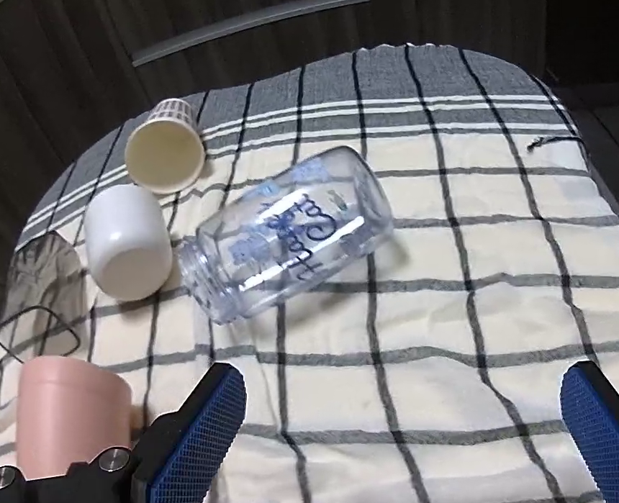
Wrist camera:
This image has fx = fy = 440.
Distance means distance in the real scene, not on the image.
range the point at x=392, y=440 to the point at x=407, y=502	3.3 centimeters
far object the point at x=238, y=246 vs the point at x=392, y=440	the point at x=238, y=246
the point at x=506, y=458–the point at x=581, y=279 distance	11.7 centimeters
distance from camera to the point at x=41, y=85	99.3 centimeters
